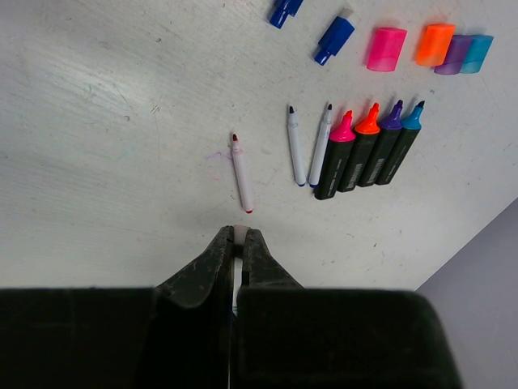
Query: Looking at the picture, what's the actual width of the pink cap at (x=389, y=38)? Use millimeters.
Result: around 24 mm
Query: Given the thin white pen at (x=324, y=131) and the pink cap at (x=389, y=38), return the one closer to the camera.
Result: the pink cap
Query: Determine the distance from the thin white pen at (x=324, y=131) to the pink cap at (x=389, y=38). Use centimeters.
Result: around 8.7 cm
